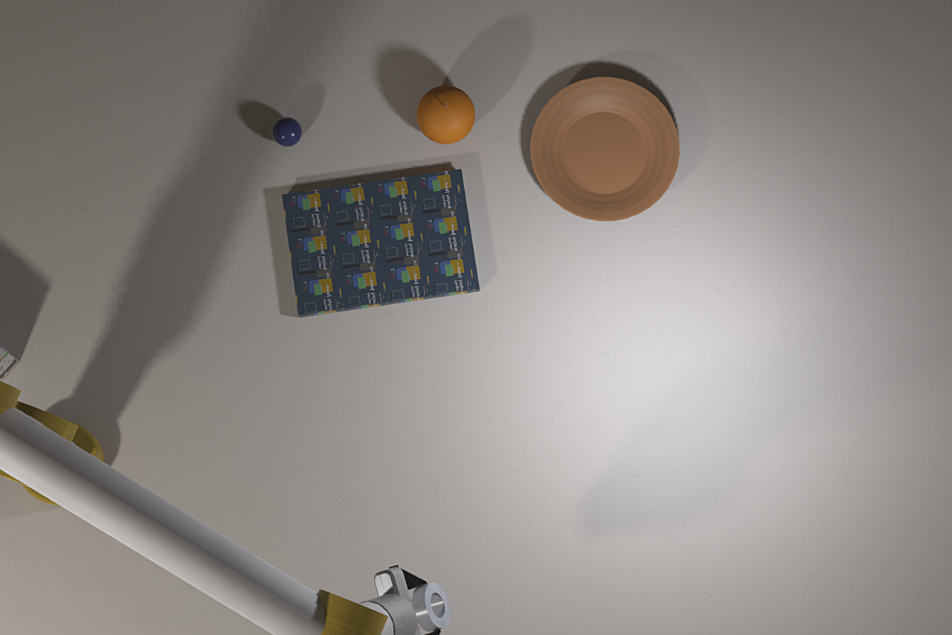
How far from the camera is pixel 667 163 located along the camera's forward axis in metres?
2.689

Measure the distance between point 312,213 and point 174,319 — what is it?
0.232 meters

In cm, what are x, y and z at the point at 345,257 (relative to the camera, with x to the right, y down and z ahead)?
(-17.4, -8.0, 266.6)

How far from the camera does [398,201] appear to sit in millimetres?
2680

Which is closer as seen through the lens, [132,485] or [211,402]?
[132,485]

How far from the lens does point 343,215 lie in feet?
8.780

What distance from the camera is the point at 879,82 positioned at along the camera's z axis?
273.0 centimetres

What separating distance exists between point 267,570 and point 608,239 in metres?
0.734

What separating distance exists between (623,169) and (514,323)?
0.845 ft

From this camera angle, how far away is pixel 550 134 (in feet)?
8.867

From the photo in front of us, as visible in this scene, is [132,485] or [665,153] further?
[665,153]

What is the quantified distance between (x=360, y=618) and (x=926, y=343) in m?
0.907

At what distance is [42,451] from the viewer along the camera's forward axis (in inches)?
85.25

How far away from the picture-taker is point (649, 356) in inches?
104.72

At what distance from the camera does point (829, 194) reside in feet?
8.861

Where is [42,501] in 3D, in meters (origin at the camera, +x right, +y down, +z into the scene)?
(-0.563, 0.239, 2.592)

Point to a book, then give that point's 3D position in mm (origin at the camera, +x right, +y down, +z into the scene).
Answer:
(380, 243), at (-128, -99, 2669)
